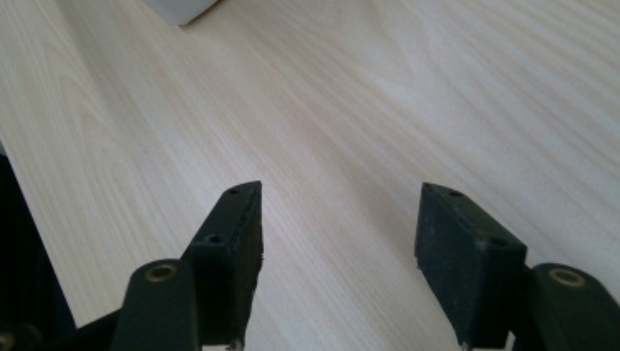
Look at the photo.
How far apart, point to point, are the spot at (365, 250) and the spot at (612, 182) (cm)? Tell me briefly. -> I'd say 10.9 centimetres.
Tell me how far it is between the spot at (4, 5) and the spot at (25, 297). Measure in cm. Tell me briefly. -> ~25.2 centimetres
What is the depth value of the spot at (612, 182) (cm)? Tell me briefly. -> About 15.4 centimetres from the camera.
Please tell me whether the spot at (4, 5) or the spot at (402, 300) is farther from the camera. Tell me briefly. -> That would be the spot at (4, 5).
Along the viewing direction, how far away is the spot at (365, 250) (cm)? Tell me briefly. -> It's about 17.6 centimetres away.
Please compare the spot at (25, 297) and the spot at (448, 90) and say which is nearer to the camera. Tell me briefly. -> It looks like the spot at (448, 90) is nearer.
Any idea how far the spot at (402, 300) is from the spot at (448, 90) (cm)? Tell me briefly. -> The distance is about 10.6 centimetres.
